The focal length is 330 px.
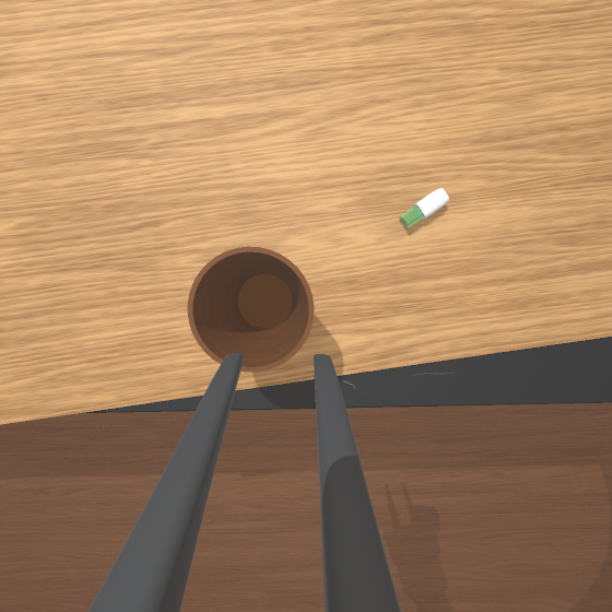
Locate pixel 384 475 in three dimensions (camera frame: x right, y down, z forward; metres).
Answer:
(0.258, 0.561, 1.095)

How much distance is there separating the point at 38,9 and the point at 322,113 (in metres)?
0.23

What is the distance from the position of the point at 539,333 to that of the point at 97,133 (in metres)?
0.40

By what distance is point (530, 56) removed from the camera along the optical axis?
267mm

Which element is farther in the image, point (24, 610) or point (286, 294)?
point (24, 610)

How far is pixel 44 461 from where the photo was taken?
106.3cm

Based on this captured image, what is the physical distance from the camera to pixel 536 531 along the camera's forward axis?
3.688 ft

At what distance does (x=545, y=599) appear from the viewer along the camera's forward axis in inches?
45.06

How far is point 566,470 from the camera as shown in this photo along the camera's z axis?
111.0cm

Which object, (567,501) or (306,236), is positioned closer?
(306,236)

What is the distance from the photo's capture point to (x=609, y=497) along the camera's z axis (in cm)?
112.1

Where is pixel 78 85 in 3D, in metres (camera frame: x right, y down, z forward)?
(-0.178, -0.173, 0.260)

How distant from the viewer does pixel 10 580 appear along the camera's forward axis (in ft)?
3.58

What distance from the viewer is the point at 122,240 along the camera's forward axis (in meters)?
0.27

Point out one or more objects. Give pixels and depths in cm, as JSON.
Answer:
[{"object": "cup", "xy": [250, 308], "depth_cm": 27.3}, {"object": "plug", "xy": [424, 208], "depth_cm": 26.2}]

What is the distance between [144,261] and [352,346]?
186 millimetres

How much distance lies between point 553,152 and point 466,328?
0.527 feet
